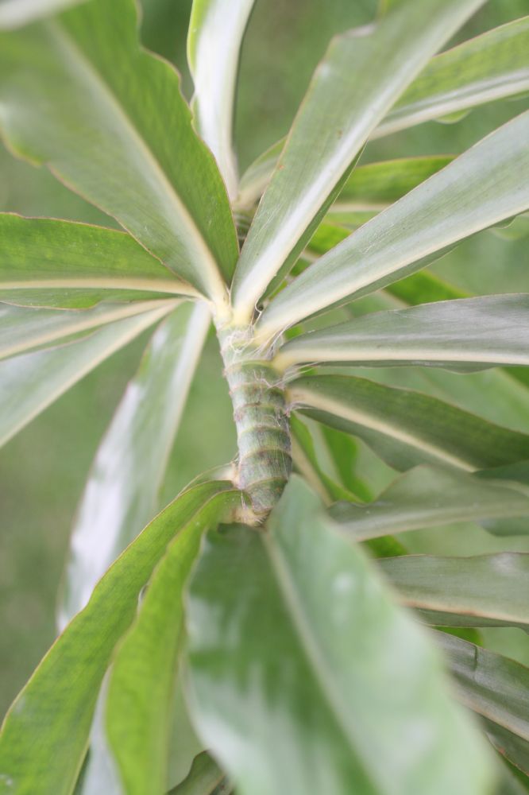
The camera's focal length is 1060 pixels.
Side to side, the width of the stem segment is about 14 millimetres.
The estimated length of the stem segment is 52 millimetres.
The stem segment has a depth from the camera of 293 millimetres.
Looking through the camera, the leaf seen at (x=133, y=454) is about 376 millimetres away.
